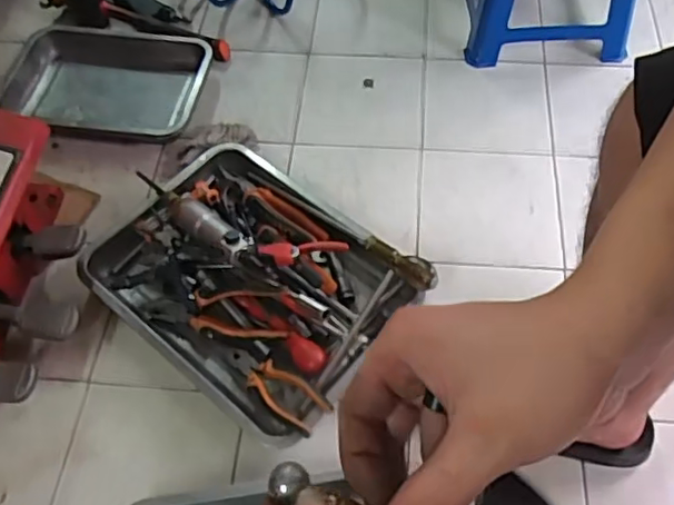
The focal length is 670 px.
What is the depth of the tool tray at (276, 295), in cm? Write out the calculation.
Edges: (110, 234), (329, 411)
Real span: about 36.4 cm
Apparent span = sqrt((329 - 110)^2 + (411 - 234)^2) = 282 px
Distance from the camera = focal length * real span / apparent span = 670 * 36.4 / 282 = 86.5 cm
